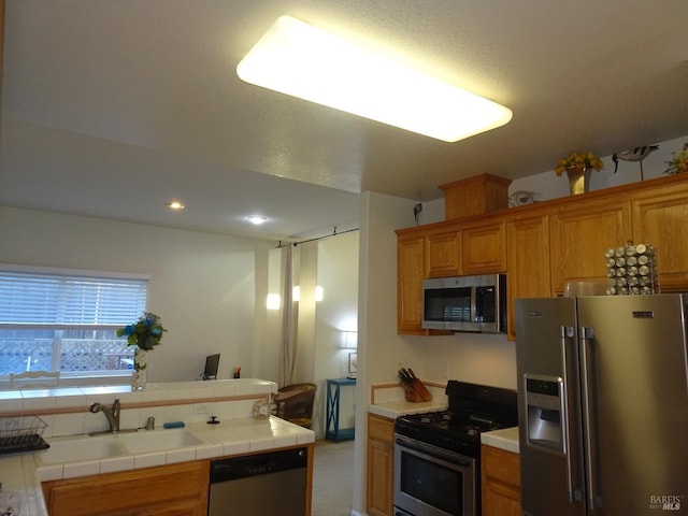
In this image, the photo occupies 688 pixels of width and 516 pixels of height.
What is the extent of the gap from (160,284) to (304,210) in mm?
2264

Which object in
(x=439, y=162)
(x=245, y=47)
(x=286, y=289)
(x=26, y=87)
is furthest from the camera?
(x=286, y=289)

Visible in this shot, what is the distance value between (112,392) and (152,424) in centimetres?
29

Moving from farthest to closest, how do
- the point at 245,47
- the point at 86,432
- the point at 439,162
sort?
the point at 439,162 → the point at 86,432 → the point at 245,47

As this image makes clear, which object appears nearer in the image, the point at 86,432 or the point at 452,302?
the point at 86,432

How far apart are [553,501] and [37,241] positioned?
547 centimetres

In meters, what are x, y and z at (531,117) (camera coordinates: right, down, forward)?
(0.94, -0.71, 2.37)

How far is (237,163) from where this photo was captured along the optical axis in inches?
125

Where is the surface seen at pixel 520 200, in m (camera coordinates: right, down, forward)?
(1.20, -0.39, 3.19)

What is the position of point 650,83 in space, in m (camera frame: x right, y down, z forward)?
(1.32, -0.75, 2.02)

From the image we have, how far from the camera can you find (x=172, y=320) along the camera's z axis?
234 inches

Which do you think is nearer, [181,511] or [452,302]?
[181,511]

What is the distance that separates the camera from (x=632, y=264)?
213 centimetres

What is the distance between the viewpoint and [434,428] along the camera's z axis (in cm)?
301

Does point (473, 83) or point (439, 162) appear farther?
point (439, 162)

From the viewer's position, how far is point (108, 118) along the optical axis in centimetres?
248

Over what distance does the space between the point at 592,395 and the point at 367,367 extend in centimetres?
182

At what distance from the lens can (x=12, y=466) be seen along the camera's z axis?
6.65 ft

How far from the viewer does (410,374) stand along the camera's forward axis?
12.5ft

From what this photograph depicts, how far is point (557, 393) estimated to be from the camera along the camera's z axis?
2236mm

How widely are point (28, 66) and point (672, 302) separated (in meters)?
2.83

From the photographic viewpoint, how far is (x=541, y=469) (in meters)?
2.29

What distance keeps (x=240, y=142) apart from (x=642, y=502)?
2615 mm
